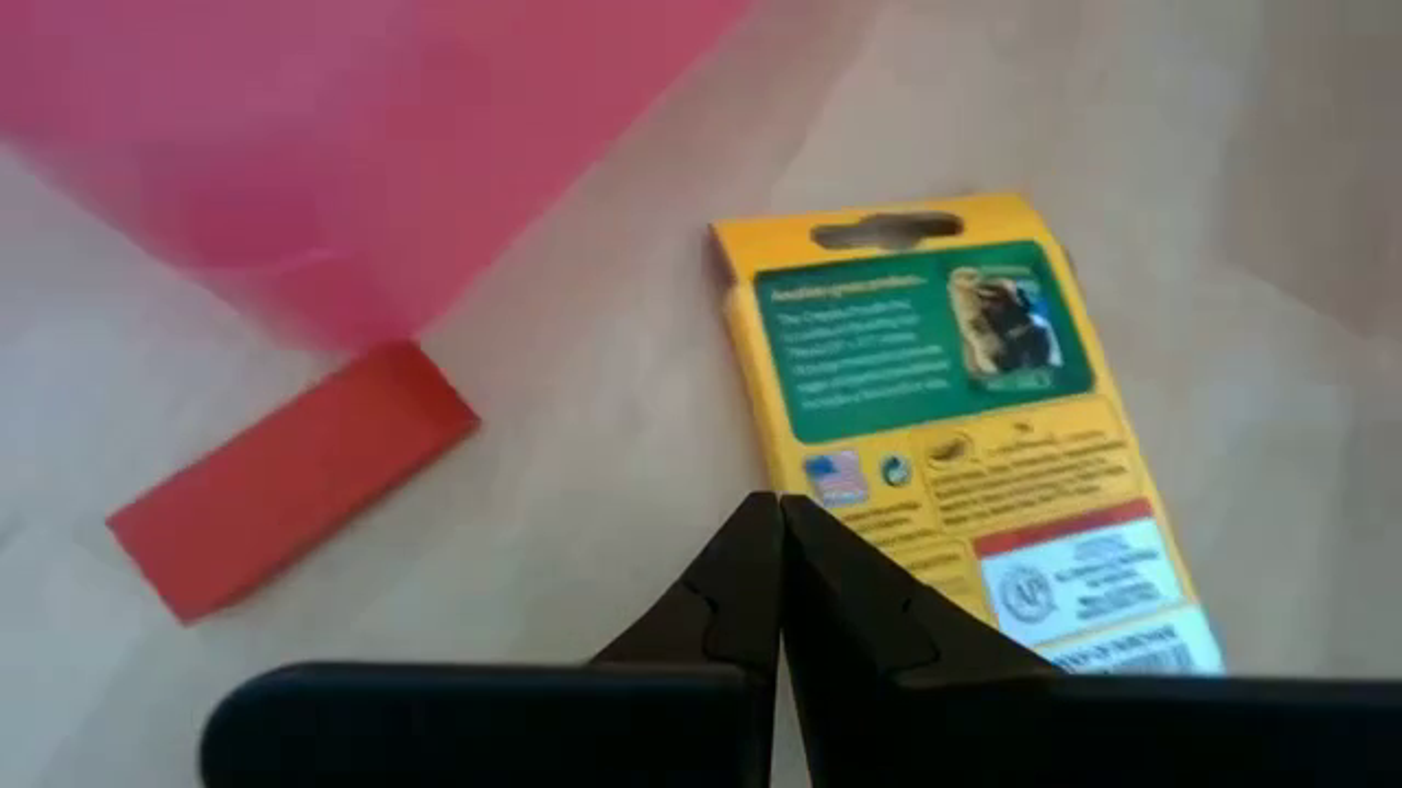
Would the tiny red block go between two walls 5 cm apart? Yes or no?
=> yes
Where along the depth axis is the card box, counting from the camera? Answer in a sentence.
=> The range from the camera to the card box is 12.9 cm.
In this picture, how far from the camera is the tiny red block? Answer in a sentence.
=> From where the picture was taken, the tiny red block is about 10.8 cm away.
